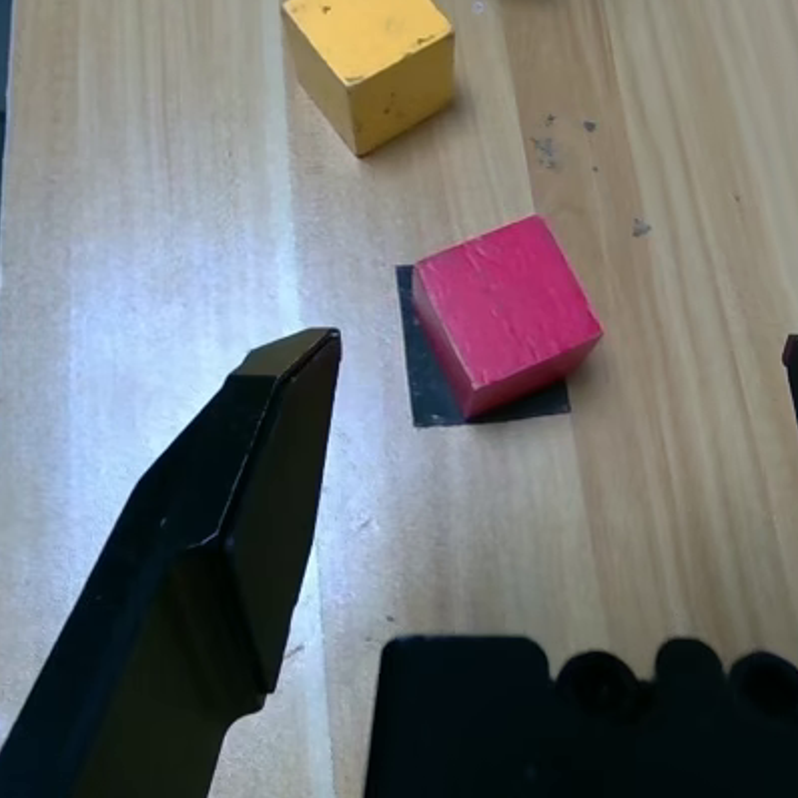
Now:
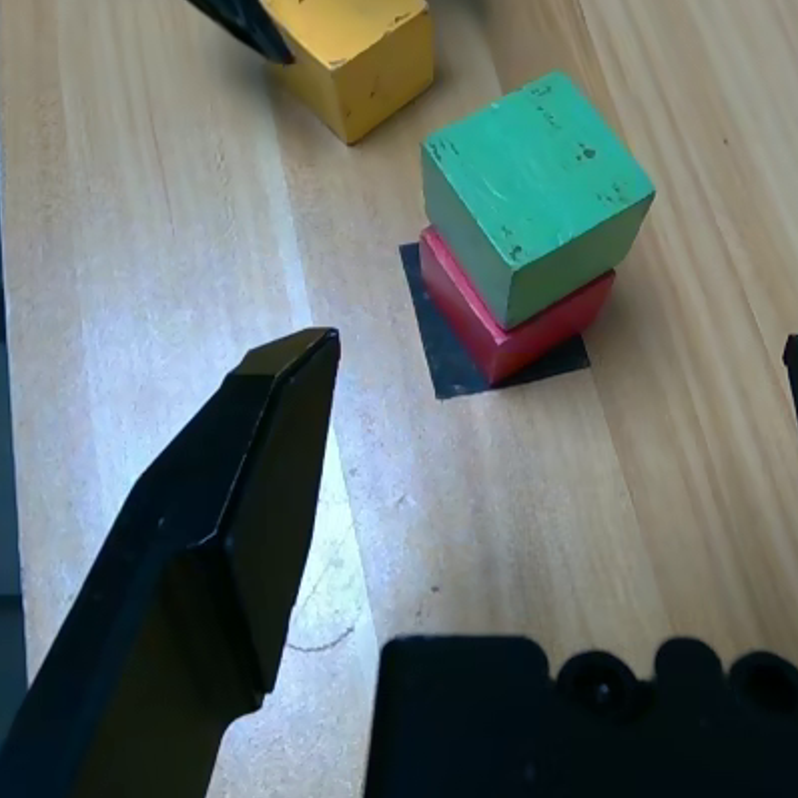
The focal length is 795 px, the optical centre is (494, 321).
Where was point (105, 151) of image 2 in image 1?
[114, 133]
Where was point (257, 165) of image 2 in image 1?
[264, 166]
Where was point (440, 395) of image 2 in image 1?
[417, 423]
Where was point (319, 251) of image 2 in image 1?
[316, 262]
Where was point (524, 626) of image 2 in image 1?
hidden
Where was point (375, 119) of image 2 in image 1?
[387, 134]
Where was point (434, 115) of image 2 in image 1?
[448, 135]
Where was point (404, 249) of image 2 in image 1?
[400, 270]
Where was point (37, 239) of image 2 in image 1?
[35, 215]
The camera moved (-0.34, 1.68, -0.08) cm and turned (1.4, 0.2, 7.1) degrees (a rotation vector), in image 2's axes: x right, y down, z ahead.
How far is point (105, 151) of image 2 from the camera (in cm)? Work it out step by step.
Match in image 1: (114, 133)
Lens distortion: small
With the camera's turn undone = (114, 133) rotated by (-1.4, -0.2, -7.1) degrees = (93, 201)
Disparity in y = 201 - 151 = 50 px
Pixels from centre = 201 - 321 = -120 px
Depth = (focal length × move down - pixels from centre × move ahead) / disparity = (795 × 1.68 - (-120) × (-0.08)) / 50 = (1335.6 - 9.6) / 50 = 1326 / 50 = 26.5 cm
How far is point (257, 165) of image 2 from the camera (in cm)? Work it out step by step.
Match in image 1: (264, 166)
Lens distortion: small
With the camera's turn undone = (264, 166) rotated by (-1.4, -0.2, -7.1) degrees = (246, 216)
Disparity in y = 216 - 165 = 51 px
Pixels from centre = 216 - 321 = -105 px
Depth = (focal length × move down - pixels from centre × move ahead) / disparity = (795 × 1.68 - (-105) × (-0.08)) / 51 = (1335.6 - 8.4) / 51 = 1327.2 / 51 = 26.0 cm
